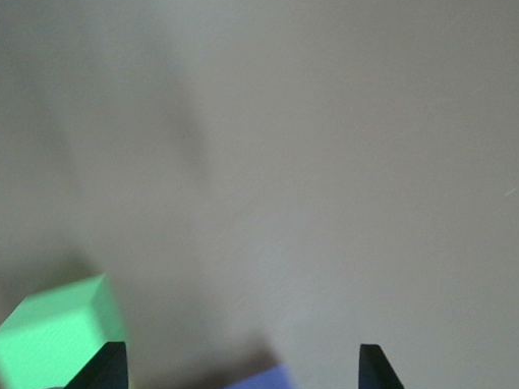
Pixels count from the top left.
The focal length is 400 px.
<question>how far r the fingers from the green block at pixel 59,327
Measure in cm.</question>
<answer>13.7 centimetres.</answer>
